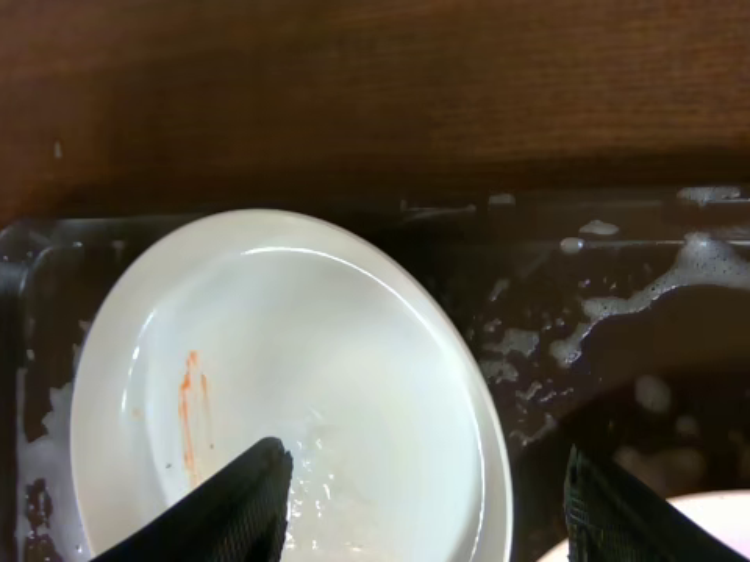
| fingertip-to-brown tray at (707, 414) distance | 99 millimeters |
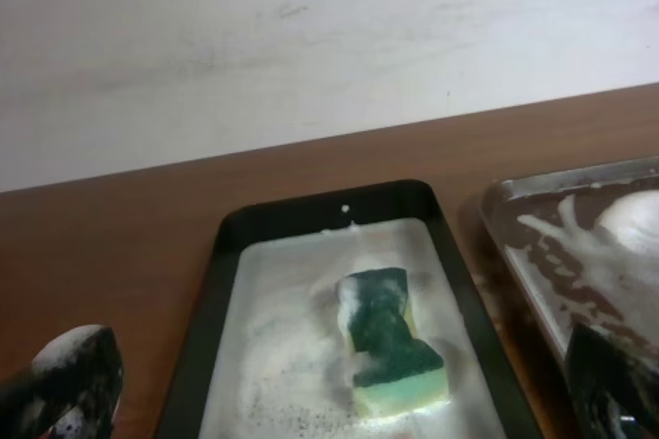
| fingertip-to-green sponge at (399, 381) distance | 169 millimeters |
